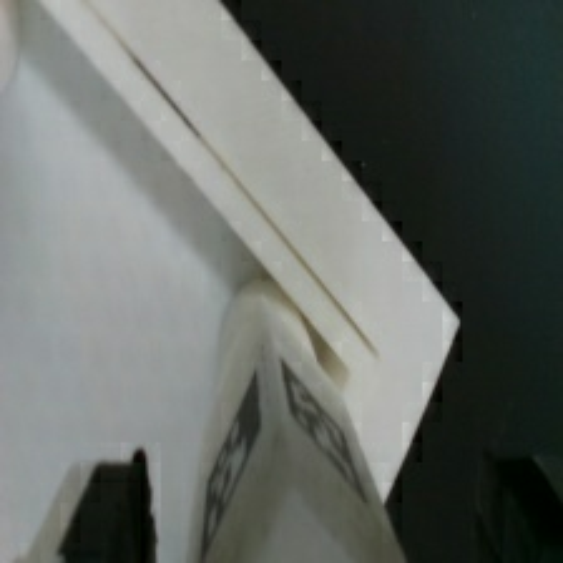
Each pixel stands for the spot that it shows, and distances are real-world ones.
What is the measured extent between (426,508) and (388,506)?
1.8 cm

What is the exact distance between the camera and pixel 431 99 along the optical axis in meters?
0.15

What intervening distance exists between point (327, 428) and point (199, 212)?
7.4 cm

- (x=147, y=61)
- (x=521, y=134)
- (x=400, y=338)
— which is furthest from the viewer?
(x=521, y=134)

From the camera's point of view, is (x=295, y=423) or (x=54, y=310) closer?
(x=295, y=423)

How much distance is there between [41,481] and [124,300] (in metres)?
0.05

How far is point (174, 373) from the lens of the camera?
0.15 metres

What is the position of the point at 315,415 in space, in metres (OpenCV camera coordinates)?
(0.007, 0.018, 0.090)

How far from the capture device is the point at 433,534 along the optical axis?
177mm

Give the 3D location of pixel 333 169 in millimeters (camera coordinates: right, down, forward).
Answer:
(15, -19, 122)

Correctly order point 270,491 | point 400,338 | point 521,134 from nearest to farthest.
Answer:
point 270,491, point 400,338, point 521,134

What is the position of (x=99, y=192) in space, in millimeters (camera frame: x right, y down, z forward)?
(-64, -17, 138)

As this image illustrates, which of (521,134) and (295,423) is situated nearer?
(295,423)

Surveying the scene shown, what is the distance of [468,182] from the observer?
15.9cm

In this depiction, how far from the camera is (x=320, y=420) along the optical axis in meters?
0.09

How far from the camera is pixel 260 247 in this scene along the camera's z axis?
0.398ft

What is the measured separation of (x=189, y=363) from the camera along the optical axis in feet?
0.49

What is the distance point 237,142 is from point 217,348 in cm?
5.2

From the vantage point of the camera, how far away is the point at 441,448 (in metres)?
0.17

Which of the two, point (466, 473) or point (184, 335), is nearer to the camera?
point (184, 335)

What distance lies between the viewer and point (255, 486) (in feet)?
0.22

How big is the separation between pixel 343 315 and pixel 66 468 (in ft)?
0.35

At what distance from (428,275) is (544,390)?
0.212 feet
